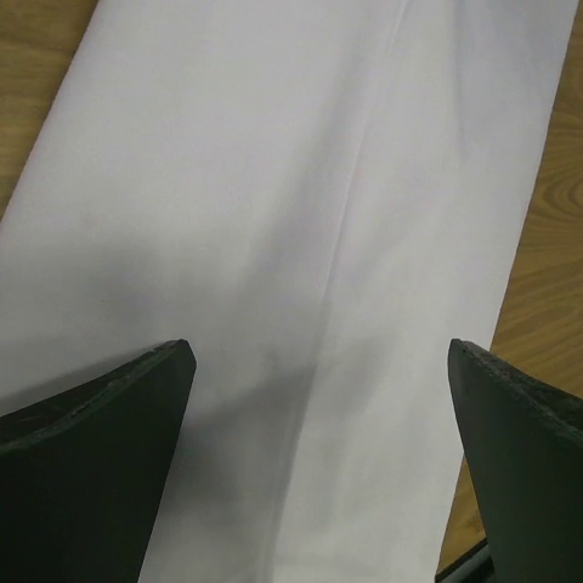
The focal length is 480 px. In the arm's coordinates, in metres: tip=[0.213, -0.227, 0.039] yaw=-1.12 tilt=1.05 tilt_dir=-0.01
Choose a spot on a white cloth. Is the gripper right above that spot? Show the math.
White cloth: at (287, 185)
Spot straight below the gripper: (275, 343)
Gap right in the picture ≈ 0.004 m
Gap up in the picture ≈ 0.057 m
Picture right, in the arm's axes = (cos(yaw), sin(yaw)) = (cos(-1.12), sin(-1.12)) = (0.436, -0.900)
Picture up, in the arm's axes = (-sin(yaw), cos(yaw)) = (0.900, 0.436)
Move = gap right × picture right + gap up × picture up = 0.004 × (0.436, -0.900) + 0.057 × (0.900, 0.436) = (0.053, 0.021) m
Target = tip + move = (0.213, -0.227) + (0.053, 0.021) = (0.266, -0.206) m
Distance to move = √(0.053² + 0.021²) = 0.057 m
Lined up (within 0.02 m)? 0.057 ≥ 0.02, so no
